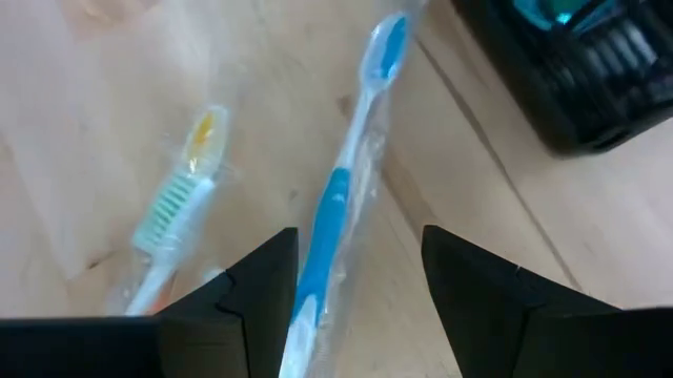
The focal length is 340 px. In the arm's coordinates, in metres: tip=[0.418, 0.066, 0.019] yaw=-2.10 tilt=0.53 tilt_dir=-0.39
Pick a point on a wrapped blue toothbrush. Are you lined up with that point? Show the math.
Wrapped blue toothbrush: pixel (337, 209)
Spot straight below the gripper: (366, 243)
Error right in the picture ~ -0.011 m
Error up in the picture ~ 0.013 m
Picture right, in the arm's axes = (cos(yaw), sin(yaw)) = (cos(-2.10), sin(-2.10)) = (-0.505, -0.863)
Picture up, in the arm's axes = (-sin(yaw), cos(yaw)) = (0.863, -0.505)
Move = error right * picture right + error up * picture up = -0.011 * (-0.505, -0.863) + 0.013 * (0.863, -0.505) = (0.017, 0.003) m
Target = tip + move = (0.418, 0.066) + (0.017, 0.003) = (0.435, 0.069) m
Distance to move = sqrt(0.017**2 + 0.003**2) = 0.017 m
Lined up (within 0.02 m)? 0.017 < 0.02, so yes
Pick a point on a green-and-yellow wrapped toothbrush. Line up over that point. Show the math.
Green-and-yellow wrapped toothbrush: pixel (175, 209)
Spot straight below the gripper: (366, 243)
Error right in the picture ~ -0.076 m
Error up in the picture ~ 0.013 m
Picture right, in the arm's axes = (cos(yaw), sin(yaw)) = (cos(-2.10), sin(-2.10)) = (-0.505, -0.863)
Picture up, in the arm's axes = (-sin(yaw), cos(yaw)) = (0.863, -0.505)
Move = error right * picture right + error up * picture up = -0.076 * (-0.505, -0.863) + 0.013 * (0.863, -0.505) = (0.050, 0.059) m
Target = tip + move = (0.418, 0.066) + (0.050, 0.059) = (0.468, 0.125) m
Distance to move = sqrt(0.050**2 + 0.059**2) = 0.077 m
Already lined up (within 0.02 m)? 0.077 >= 0.02, so no
